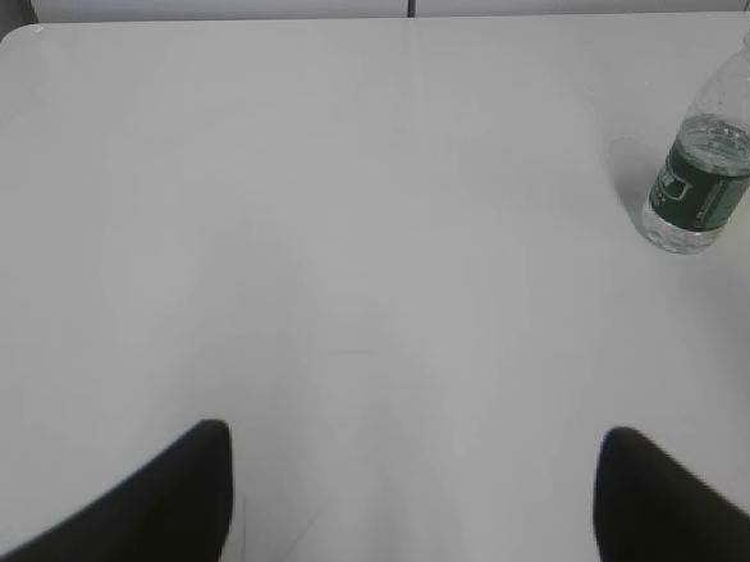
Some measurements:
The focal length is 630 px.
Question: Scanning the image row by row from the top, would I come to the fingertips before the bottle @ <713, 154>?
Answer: No.

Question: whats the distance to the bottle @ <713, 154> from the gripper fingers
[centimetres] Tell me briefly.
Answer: 35.8 cm in a straight line.

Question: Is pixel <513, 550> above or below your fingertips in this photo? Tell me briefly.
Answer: Pixel <513, 550> appears below the fingertips in the photo.

